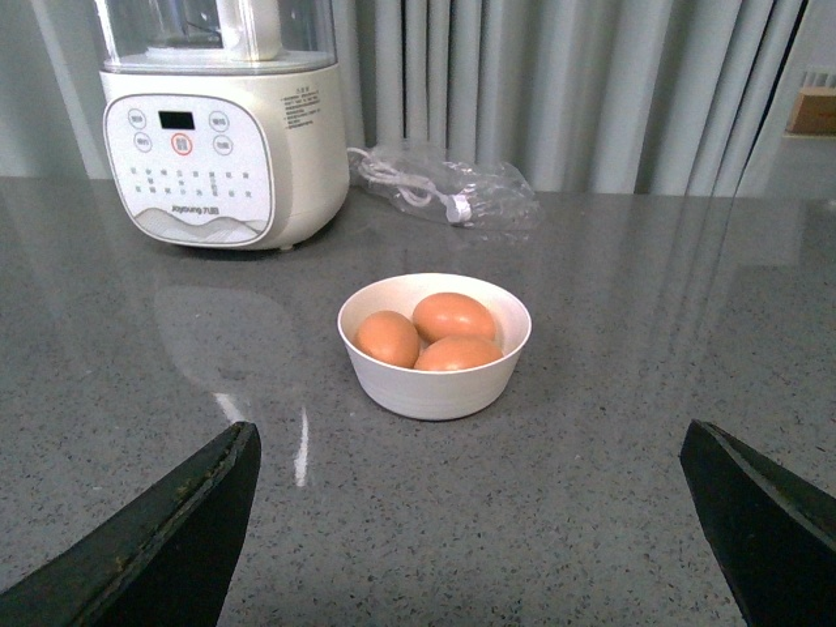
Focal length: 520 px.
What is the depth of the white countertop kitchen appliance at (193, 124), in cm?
45.9
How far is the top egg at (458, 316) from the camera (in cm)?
34.7
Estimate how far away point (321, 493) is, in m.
0.263
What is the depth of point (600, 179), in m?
0.718
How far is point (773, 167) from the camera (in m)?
0.688
